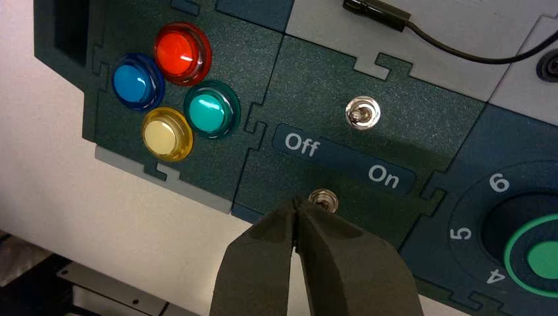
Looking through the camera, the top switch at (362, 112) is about 140 millimeters away.
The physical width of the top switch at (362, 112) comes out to 17 millimeters.
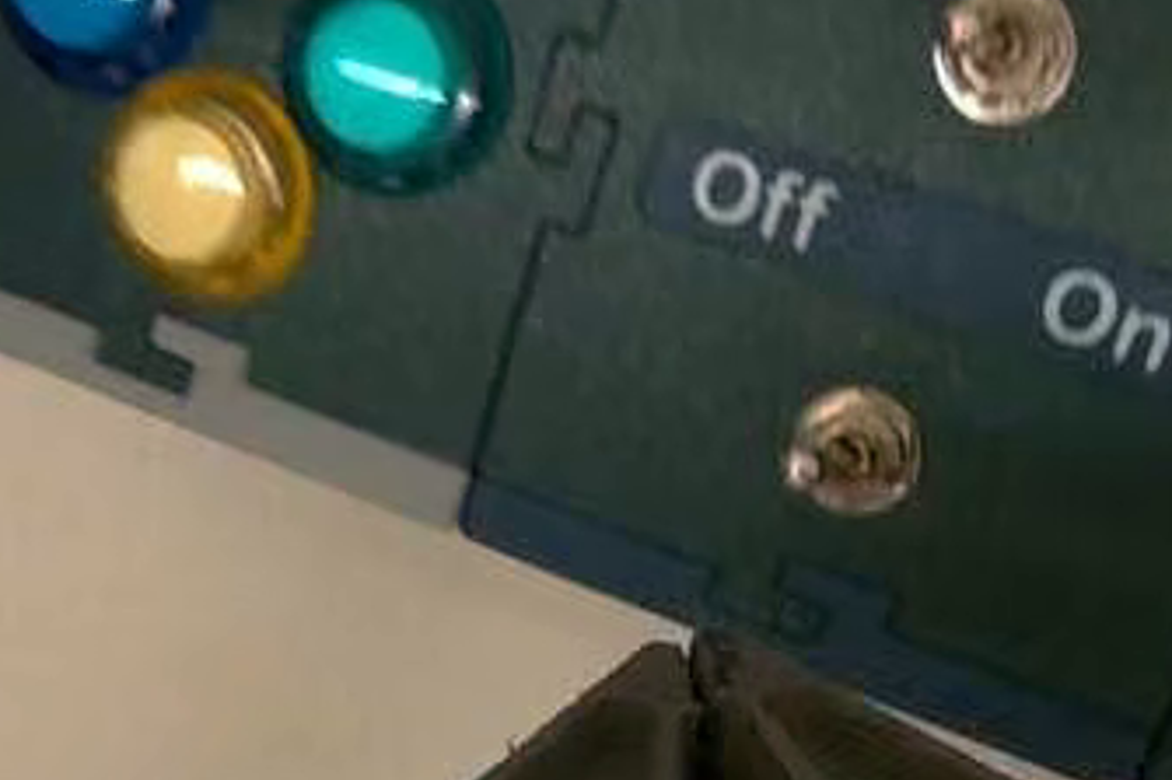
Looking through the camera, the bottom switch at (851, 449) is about 198 millimeters away.
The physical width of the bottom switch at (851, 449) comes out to 17 millimeters.
